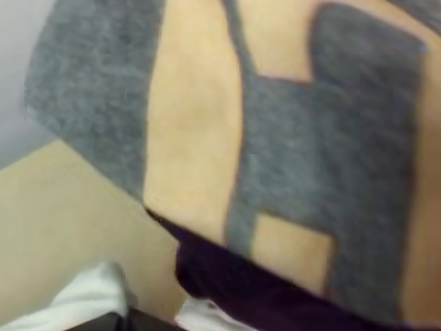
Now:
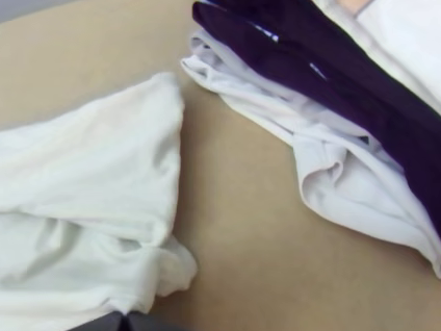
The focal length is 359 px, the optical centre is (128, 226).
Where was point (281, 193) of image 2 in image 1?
out of view
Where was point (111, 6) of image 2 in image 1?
[43, 177]
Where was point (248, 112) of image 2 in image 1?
out of view
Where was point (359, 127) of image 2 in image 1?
out of view
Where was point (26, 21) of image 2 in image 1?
out of view
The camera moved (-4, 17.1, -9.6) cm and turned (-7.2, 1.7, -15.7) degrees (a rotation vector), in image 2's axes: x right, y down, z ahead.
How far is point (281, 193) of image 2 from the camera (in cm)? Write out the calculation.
Same point in image 1: out of view, so can't triangulate
Depth by eye ≈ 24.7 cm
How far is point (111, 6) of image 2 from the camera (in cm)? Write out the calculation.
Same point in image 1: (43, 177)
Lens distortion: too large to triangulate
Depth by eye ≈ 37.2 cm
